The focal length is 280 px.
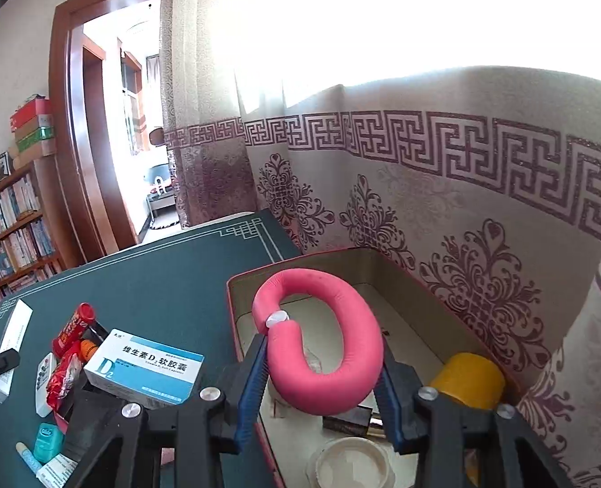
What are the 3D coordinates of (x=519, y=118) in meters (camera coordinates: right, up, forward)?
(0.123, 0.077, 0.109)

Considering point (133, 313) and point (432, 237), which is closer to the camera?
point (432, 237)

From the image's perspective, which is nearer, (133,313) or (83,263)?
(133,313)

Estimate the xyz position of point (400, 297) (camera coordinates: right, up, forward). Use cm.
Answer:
(11.0, -5.8, 28.6)

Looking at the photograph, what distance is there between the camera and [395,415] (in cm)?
6.5

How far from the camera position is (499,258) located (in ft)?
0.503

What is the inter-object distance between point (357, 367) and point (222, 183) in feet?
2.023

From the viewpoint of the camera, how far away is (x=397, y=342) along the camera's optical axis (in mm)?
257

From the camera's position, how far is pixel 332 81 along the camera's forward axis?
28.6cm

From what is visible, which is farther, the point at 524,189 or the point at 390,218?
the point at 390,218

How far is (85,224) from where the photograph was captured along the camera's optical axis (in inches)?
48.11

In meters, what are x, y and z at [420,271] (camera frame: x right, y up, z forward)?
(0.115, -0.025, 0.247)

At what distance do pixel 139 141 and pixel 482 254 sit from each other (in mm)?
4577

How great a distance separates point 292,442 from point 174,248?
1.350 feet

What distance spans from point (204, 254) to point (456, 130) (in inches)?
16.16

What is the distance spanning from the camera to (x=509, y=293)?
148 millimetres

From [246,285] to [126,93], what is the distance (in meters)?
4.093

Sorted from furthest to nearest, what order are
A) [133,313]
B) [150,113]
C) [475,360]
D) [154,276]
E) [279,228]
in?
[150,113], [279,228], [154,276], [133,313], [475,360]

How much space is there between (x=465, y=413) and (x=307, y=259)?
25.8 cm

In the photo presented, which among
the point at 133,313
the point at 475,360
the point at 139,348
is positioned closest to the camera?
the point at 475,360

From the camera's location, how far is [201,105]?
534 mm

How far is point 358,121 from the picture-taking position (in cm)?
25.3

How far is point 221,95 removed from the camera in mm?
550
